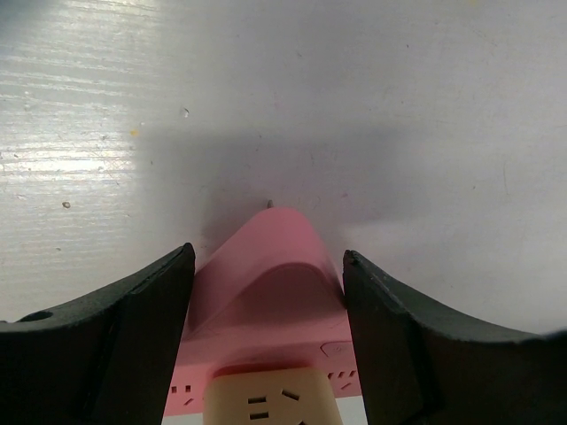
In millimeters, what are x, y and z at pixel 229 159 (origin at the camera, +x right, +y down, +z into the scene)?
(-22, -24, 149)

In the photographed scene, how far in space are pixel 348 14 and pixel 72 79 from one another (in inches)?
4.13

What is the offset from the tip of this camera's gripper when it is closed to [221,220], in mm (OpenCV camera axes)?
(-22, -15, 13)

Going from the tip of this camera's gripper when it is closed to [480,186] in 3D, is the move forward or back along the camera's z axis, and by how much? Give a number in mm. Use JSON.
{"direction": "forward", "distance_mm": 33}

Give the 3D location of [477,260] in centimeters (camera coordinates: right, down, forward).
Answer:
(11.8, 2.8, 20.8)

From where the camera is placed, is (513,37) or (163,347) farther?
(513,37)

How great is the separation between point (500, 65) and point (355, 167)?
0.078 meters

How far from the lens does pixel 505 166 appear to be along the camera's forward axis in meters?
0.179

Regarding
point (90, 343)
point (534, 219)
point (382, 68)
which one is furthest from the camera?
point (534, 219)

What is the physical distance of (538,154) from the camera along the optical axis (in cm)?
18.0

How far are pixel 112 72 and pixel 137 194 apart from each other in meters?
0.049

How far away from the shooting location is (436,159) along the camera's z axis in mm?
169

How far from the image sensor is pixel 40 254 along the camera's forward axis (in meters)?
0.153

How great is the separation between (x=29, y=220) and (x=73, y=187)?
0.025 m

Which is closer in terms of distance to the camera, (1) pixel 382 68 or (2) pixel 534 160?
(1) pixel 382 68

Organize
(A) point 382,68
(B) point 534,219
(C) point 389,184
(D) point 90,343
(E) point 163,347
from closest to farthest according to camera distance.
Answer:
(D) point 90,343 → (E) point 163,347 → (A) point 382,68 → (C) point 389,184 → (B) point 534,219

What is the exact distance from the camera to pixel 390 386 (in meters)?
0.084

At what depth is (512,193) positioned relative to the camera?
0.620 ft

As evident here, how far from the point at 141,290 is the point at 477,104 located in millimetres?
161

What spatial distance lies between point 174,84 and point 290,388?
0.439 feet

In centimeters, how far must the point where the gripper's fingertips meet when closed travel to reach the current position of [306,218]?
3.2

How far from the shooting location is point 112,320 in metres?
0.080

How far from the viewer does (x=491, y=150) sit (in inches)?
6.80

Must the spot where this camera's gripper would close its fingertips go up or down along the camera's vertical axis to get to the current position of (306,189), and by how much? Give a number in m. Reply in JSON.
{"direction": "up", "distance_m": 0.029}

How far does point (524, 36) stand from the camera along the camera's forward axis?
148 mm

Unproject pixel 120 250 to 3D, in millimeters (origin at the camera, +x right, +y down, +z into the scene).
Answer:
(-74, 16, 159)
